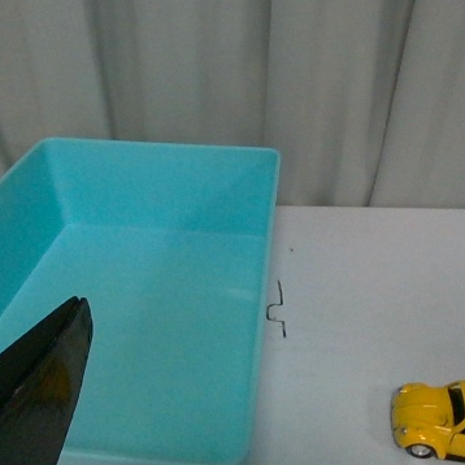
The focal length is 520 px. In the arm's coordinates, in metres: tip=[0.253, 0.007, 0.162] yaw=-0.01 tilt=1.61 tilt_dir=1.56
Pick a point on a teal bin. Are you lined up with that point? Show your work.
Teal bin: pixel (133, 340)
Going straight down, the gripper lands: below the picture
Offset right in the picture ≈ -0.094 m
Offset up in the picture ≈ 0.236 m
Picture right, in the arm's axes = (cos(yaw), sin(yaw)) = (cos(-0.01), sin(-0.01)) = (1.000, -0.010)
Picture up, in the arm's axes = (-sin(yaw), cos(yaw)) = (0.010, 1.000)
Move = offset right × picture right + offset up × picture up = -0.094 × (1.000, -0.010) + 0.236 × (0.010, 1.000) = (-0.092, 0.237) m
Target = tip + move = (0.253, 0.007) + (-0.092, 0.237) = (0.161, 0.244) m
Length of the move = √((-0.092)² + 0.237²) = 0.254 m
Lined up (within 0.02 m)? 0.254 ≥ 0.02, so no
